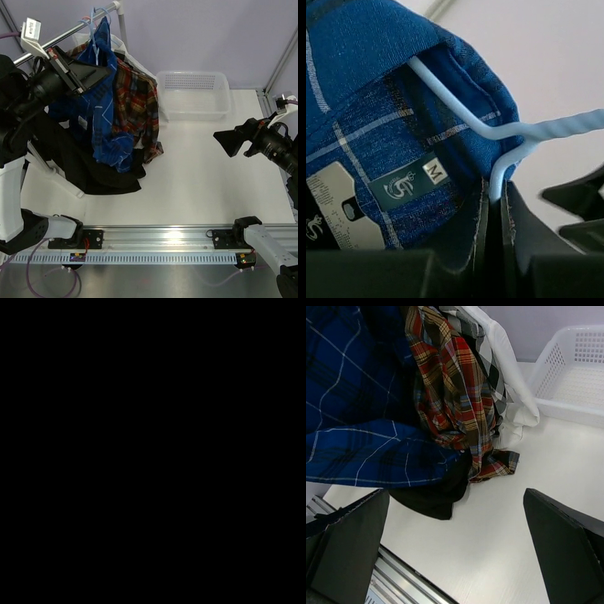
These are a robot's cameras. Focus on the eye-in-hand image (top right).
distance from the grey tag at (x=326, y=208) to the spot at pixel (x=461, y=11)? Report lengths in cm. About 90.7 cm.
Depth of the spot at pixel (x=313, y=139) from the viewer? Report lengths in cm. 14.0 cm, roughly.
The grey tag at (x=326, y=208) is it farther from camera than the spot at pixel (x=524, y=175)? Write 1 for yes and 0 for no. 0
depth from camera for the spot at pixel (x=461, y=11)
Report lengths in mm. It's 965 mm away.
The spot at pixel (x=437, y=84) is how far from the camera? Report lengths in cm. I'd say 13.7 cm.
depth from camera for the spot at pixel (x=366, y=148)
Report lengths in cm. 15.1 cm from the camera.
